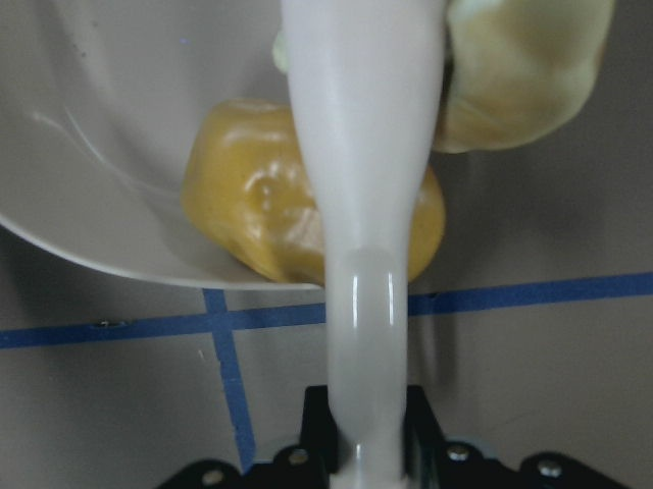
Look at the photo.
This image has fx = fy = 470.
Estimate the real-world distance between the point at (127, 308) and the point at (298, 291).
a. 43 millimeters b. 298 millimeters c. 157 millimeters d. 83 millimeters
Answer: d. 83 millimeters
Say the depth of the point at (584, 375).
a. 207 millimeters b. 721 millimeters c. 386 millimeters
Answer: a. 207 millimeters
Are the camera and the point at (78, 180) separated by more than 500 millimeters?
a. Yes b. No
Answer: b. No
camera to the point at (430, 270) distance pls
a. 201 millimeters b. 75 millimeters c. 123 millimeters
Answer: a. 201 millimeters
Need the farther of the point at (127, 308) and the point at (183, 143) from the camera.
a. the point at (183, 143) b. the point at (127, 308)
Answer: b. the point at (127, 308)
Identify the one closer to the camera: the point at (298, 291) or the point at (152, 30).
a. the point at (298, 291) b. the point at (152, 30)
Answer: b. the point at (152, 30)
The point at (78, 180) is how far from the point at (183, 143)?
a. 48 millimeters b. 27 millimeters
Answer: a. 48 millimeters
The point at (430, 270) and the point at (152, 30): distance?
a. 146 millimeters b. 78 millimeters
Answer: a. 146 millimeters
